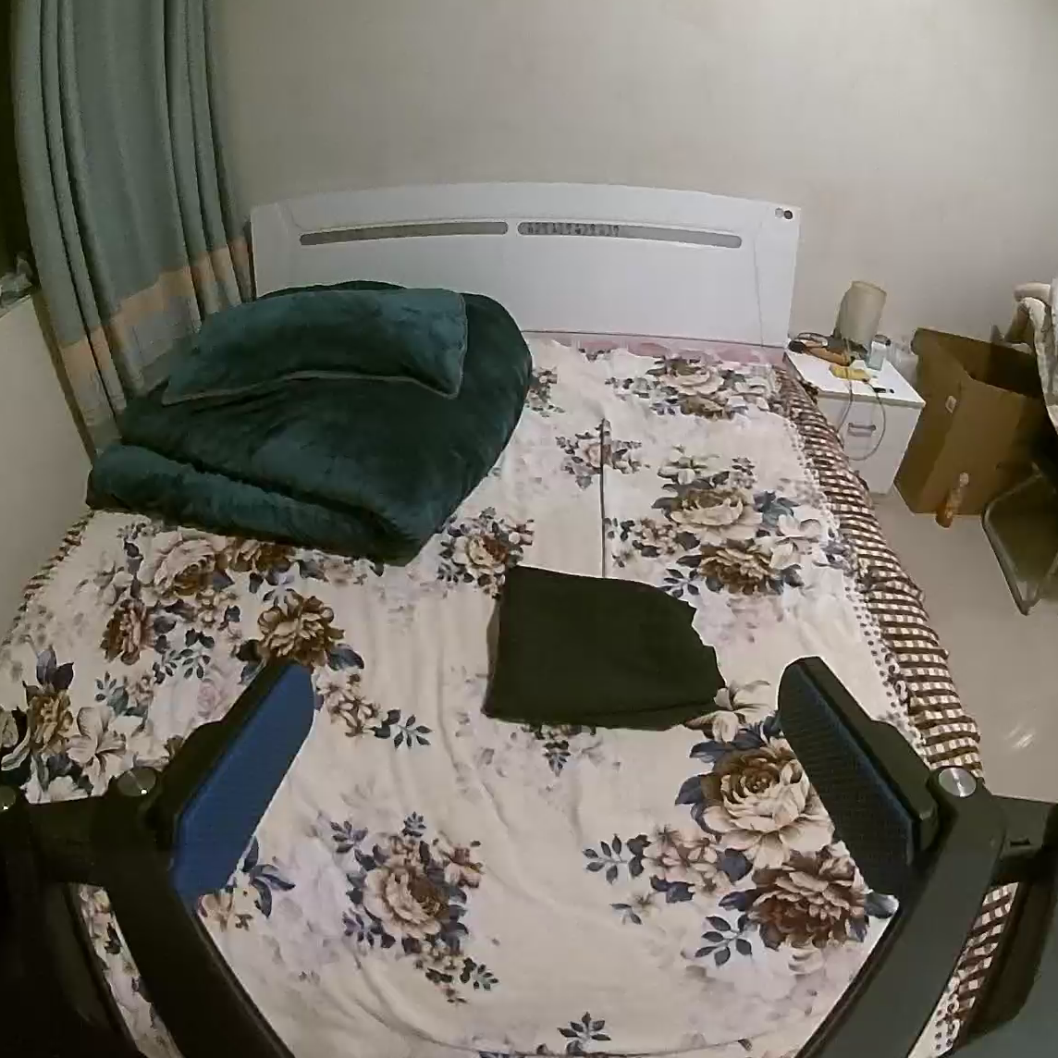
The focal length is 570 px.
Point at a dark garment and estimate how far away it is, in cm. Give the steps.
Location: (599, 654)
Endpoints: (488, 641), (719, 672)
Span in pixels = sqrt((719 - 488)**2 + (672 - 641)**2) = 233 px
Physical span ~ 34.3 cm
Distance = focal length * physical span / span in pixels = 570 * 34.3 / 233 = 83.9 cm
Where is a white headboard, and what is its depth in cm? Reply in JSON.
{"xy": [521, 256], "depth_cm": 164.7}
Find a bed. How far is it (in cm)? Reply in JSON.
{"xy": [447, 885], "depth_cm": 53.8}
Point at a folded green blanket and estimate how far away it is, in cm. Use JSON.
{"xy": [317, 432], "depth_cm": 97.0}
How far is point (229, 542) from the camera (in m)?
0.952
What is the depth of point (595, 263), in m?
1.644
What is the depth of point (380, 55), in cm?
127.0
